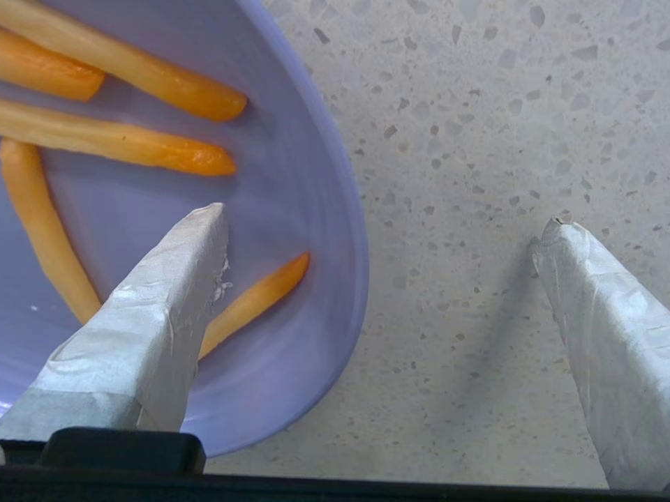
Query: Need depth of the surface at (403, 37) from the camera. Answer in cm. Just the number.
Result: 10.2
Query: Need depth of the surface at (209, 167) from the camera. Answer in cm. Just the number.
Result: 11.8
Query: Need depth of the surface at (26, 337) from the camera. Answer in cm. Just the number.
Result: 16.7
